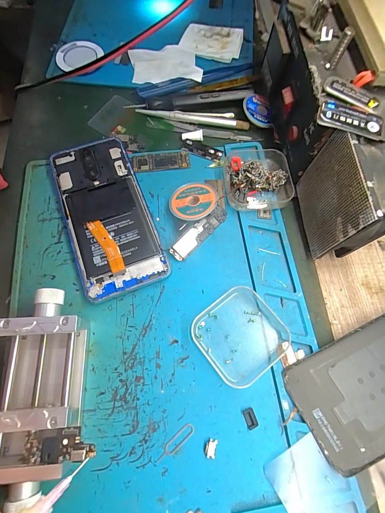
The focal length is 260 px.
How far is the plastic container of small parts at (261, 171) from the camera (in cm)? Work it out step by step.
Endpoints: (223, 181), (292, 181)
True size ≈ 6.8 cm
Size in the image = 292 - 223 = 69 px
Depth = focal length * true size / size in the image = 260 * 6.8 / 69 = 25.6 cm
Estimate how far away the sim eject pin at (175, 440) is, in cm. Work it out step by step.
Endpoints: (191, 424), (158, 462)
True size ≈ 3.6 cm
Size in the image = sqrt((191 - 158)^2 + (462 - 424)^2) = 50 px
Depth = focal length * true size / size in the image = 260 * 3.6 / 50 = 18.7 cm
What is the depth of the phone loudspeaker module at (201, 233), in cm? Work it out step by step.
Endpoints: (173, 256), (223, 208)
True size ≈ 6.5 cm
Size in the image = sqrt((223 - 173)^2 + (256 - 208)^2) = 69 px
Depth = focal length * true size / size in the image = 260 * 6.5 / 69 = 24.5 cm
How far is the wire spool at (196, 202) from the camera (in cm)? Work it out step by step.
Endpoints: (169, 201), (217, 201)
True size ≈ 4.6 cm
Size in the image = 217 - 169 = 48 px
Depth = focal length * true size / size in the image = 260 * 4.6 / 48 = 24.9 cm
